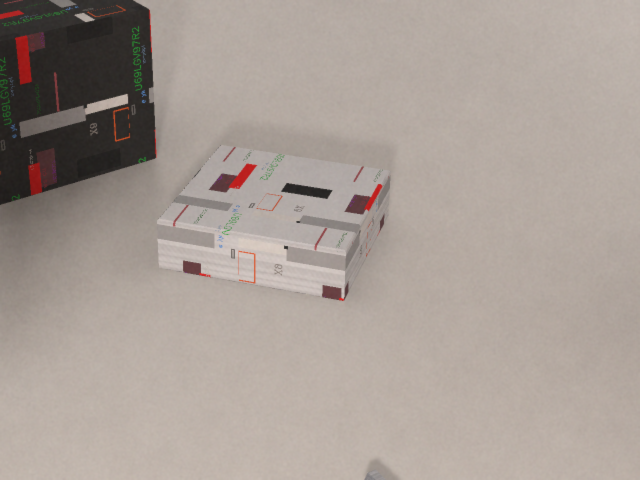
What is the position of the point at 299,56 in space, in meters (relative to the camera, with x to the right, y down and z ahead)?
(-0.012, -0.110, 0.774)

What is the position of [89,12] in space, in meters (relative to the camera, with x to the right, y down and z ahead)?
(-0.108, -0.106, 0.605)

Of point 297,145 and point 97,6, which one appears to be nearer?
point 97,6

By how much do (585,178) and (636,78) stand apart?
0.140 m

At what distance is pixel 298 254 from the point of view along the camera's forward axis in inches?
21.07

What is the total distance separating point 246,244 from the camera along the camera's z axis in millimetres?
540

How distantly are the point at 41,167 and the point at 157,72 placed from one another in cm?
15.5

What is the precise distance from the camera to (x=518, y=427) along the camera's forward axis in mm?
470

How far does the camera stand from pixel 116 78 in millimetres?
616

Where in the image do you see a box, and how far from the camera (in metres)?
(275, 221), 0.548 metres

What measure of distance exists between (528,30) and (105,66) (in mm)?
319

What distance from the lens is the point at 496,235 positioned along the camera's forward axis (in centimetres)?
59.2

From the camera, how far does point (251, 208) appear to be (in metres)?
0.557

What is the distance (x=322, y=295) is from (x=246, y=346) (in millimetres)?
47

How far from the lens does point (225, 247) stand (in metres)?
0.544

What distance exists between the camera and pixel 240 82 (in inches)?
29.06

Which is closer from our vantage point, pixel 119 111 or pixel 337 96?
pixel 119 111

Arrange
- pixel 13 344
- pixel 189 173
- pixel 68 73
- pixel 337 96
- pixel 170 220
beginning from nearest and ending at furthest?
1. pixel 13 344
2. pixel 170 220
3. pixel 68 73
4. pixel 189 173
5. pixel 337 96
